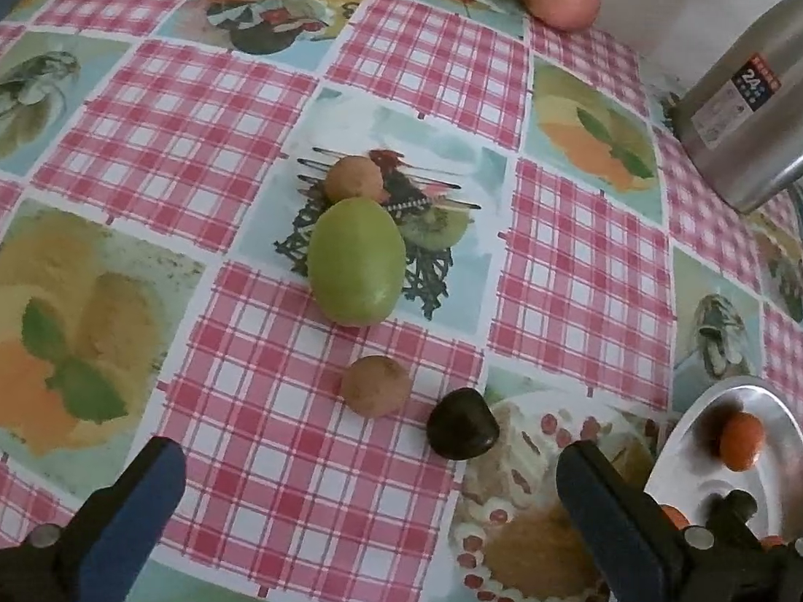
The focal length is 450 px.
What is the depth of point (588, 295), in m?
0.220
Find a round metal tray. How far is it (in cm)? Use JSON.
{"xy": [689, 475], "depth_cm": 19.6}
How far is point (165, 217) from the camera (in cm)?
19.0
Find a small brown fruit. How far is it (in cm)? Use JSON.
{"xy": [378, 386], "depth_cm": 16.3}
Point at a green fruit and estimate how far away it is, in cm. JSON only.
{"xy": [357, 247], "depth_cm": 16.3}
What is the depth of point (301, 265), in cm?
19.5
